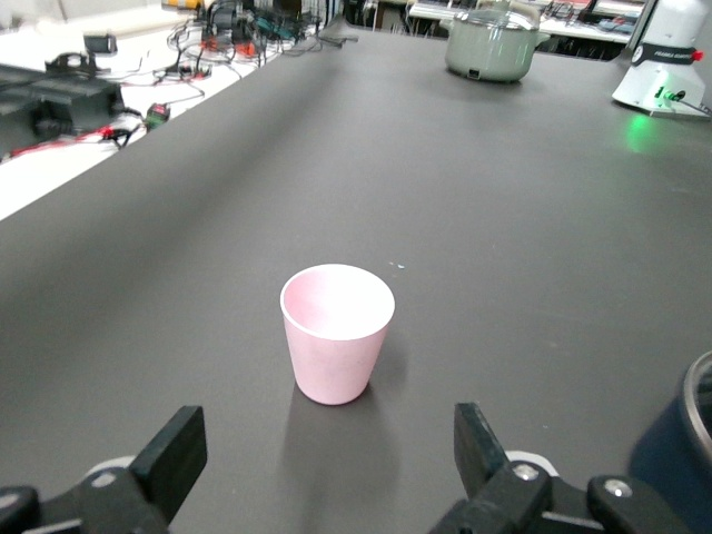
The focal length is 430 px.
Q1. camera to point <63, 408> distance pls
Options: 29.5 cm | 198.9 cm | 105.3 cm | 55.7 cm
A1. 29.5 cm

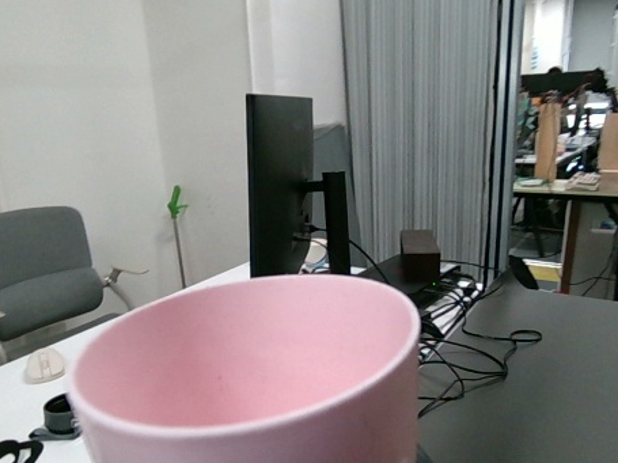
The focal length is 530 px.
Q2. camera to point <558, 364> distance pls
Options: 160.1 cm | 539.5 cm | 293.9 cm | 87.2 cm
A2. 87.2 cm

